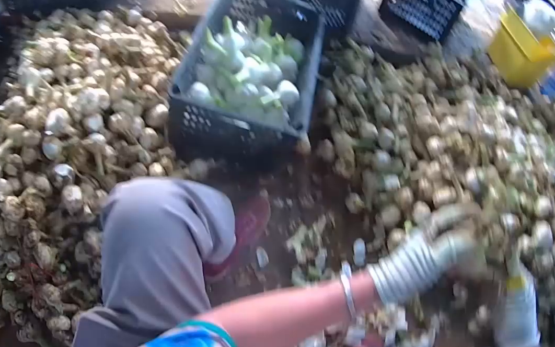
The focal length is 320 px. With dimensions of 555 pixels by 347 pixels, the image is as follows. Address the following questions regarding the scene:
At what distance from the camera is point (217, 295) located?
72.1 centimetres

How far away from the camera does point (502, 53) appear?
1.152 metres

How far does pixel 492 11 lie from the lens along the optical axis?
4.968ft

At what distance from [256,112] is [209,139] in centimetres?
13.0

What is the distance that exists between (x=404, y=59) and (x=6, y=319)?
150.2cm

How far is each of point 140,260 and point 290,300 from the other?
0.532 feet

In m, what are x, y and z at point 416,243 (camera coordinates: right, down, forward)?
(0.153, 0.077, 0.325)

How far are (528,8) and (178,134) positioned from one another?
144.4 centimetres

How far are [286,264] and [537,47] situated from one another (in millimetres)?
1183

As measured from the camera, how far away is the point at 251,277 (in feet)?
2.450

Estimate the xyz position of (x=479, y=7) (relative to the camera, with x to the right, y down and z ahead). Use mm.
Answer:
(1249, -1015, 1485)

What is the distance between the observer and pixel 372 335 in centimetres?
68.0

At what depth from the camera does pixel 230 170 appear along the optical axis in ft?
2.746

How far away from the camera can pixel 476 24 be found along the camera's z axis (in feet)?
4.294

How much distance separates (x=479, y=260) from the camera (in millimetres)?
295

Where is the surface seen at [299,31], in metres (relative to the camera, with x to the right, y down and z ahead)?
(0.070, -0.424, 0.890)

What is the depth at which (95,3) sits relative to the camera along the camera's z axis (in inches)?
38.41
